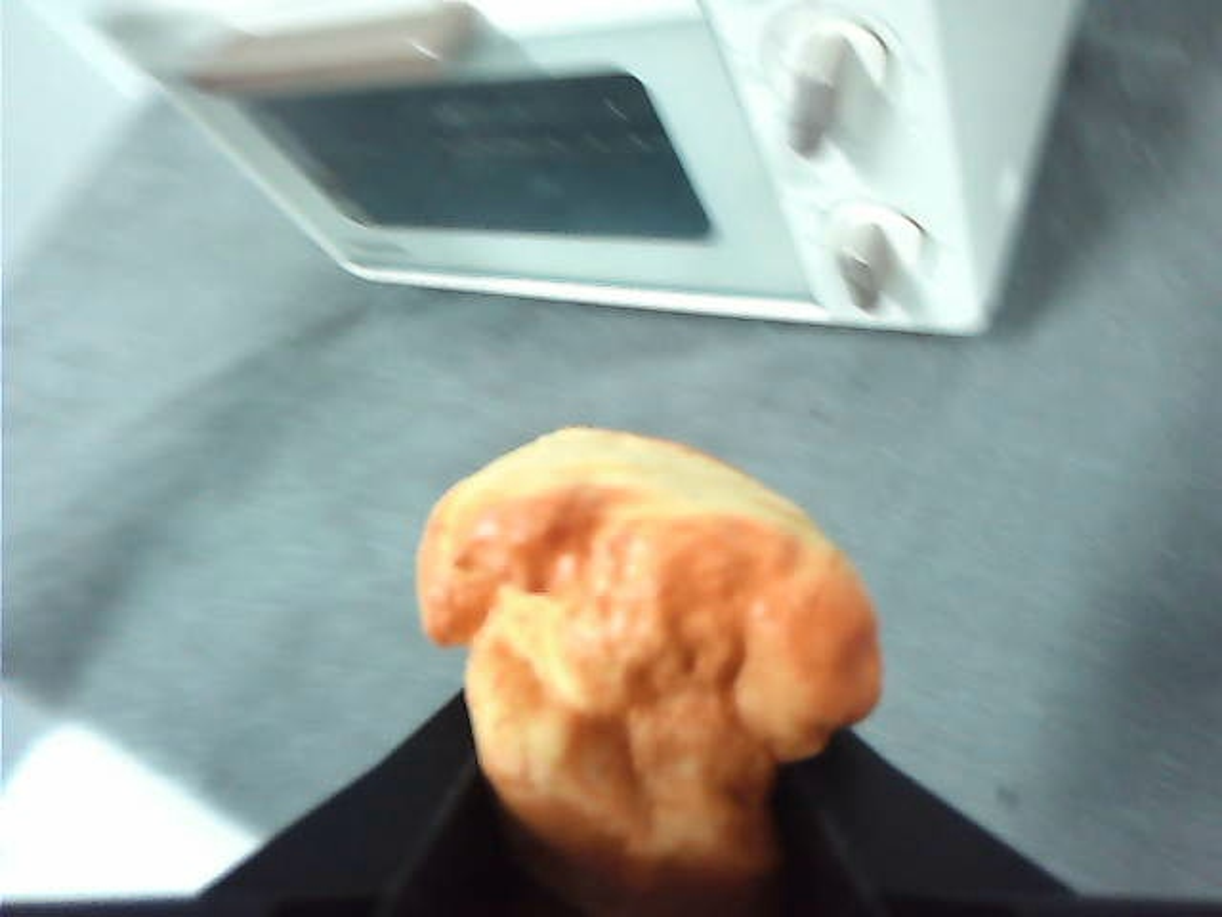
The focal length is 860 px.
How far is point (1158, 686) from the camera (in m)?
0.28
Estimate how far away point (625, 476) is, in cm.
9.3
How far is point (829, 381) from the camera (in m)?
0.38
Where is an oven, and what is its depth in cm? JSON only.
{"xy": [573, 172], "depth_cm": 35.6}
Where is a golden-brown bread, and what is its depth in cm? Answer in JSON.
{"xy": [650, 631], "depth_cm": 7.8}
